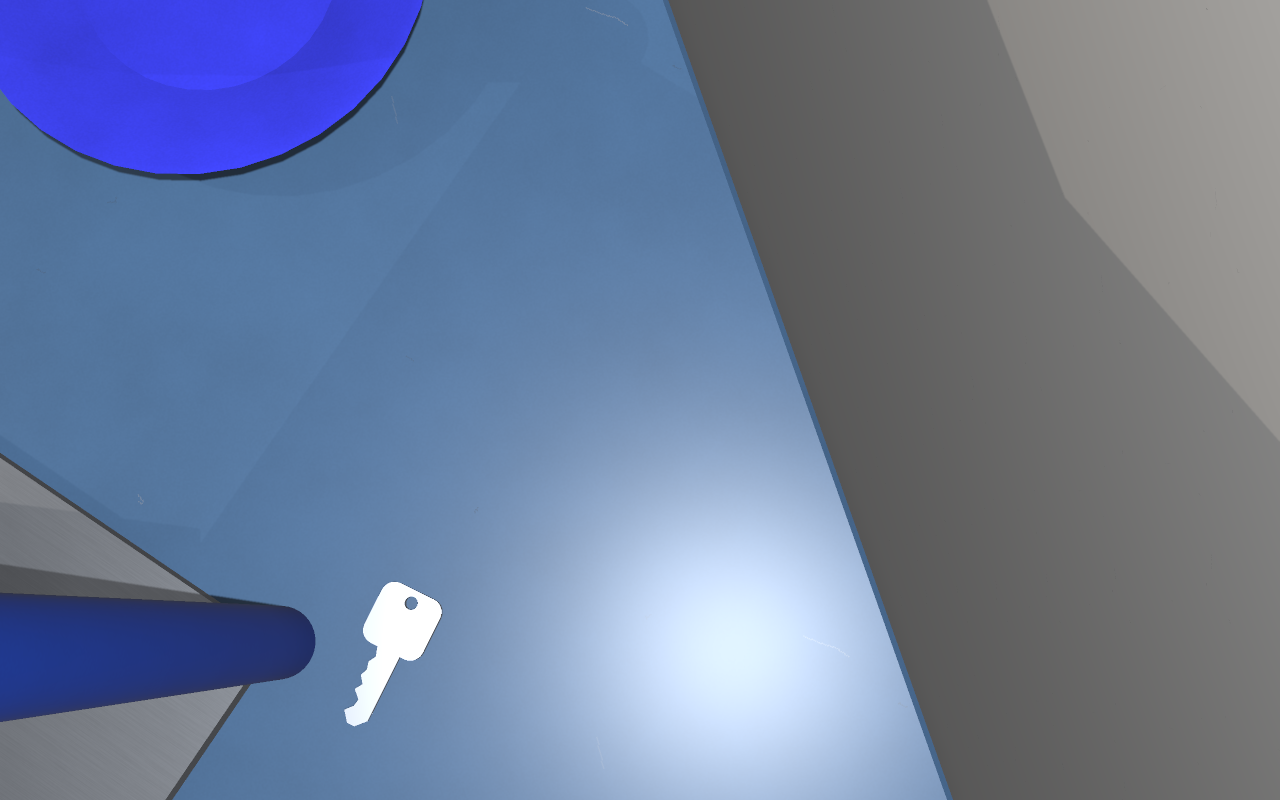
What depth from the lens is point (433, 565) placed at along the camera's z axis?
1.416 ft

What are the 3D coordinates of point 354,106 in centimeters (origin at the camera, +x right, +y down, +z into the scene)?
(-8.7, -9.0, 43.4)

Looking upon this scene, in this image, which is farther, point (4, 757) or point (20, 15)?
point (20, 15)

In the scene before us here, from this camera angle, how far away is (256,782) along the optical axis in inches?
16.62

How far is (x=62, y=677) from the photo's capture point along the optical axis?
24.6 centimetres

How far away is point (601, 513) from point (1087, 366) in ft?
0.836

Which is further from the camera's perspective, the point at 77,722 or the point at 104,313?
the point at 104,313

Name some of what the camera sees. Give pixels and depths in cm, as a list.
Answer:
- key [393,641]: 42.5 cm

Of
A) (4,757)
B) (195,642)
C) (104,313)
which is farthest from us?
(104,313)

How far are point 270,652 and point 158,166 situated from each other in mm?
156

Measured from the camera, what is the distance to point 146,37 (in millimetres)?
454

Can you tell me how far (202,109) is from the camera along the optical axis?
1.463 ft

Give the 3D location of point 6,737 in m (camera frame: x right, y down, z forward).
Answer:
(-0.186, 0.099, 0.417)

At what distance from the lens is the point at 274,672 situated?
39.4cm

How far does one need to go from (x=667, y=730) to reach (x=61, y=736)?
0.584ft

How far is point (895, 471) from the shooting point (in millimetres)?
1044

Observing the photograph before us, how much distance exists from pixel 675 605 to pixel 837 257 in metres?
0.608

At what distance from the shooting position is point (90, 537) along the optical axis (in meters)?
0.426
